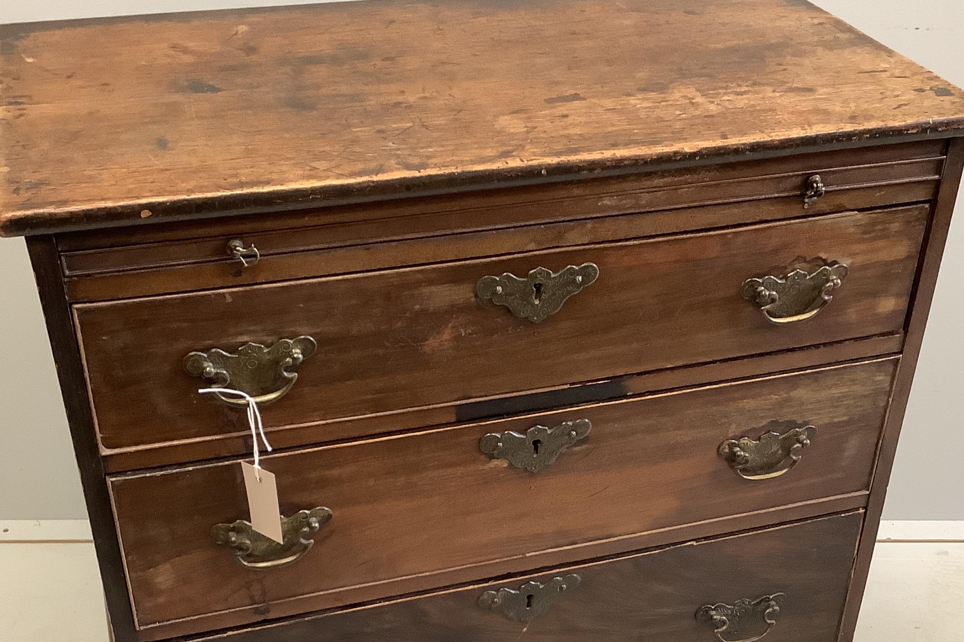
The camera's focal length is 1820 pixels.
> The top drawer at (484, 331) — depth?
The camera is 1439 mm from the top drawer at (484, 331).
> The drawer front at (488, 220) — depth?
The camera is 1390 mm from the drawer front at (488, 220).
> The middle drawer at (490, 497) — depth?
The camera is 1534 mm from the middle drawer at (490, 497).
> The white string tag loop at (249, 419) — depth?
The camera is 1411 mm from the white string tag loop at (249, 419).
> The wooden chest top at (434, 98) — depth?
The camera is 1467 mm from the wooden chest top at (434, 98).
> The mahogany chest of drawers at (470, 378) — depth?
The camera is 1458 mm from the mahogany chest of drawers at (470, 378).
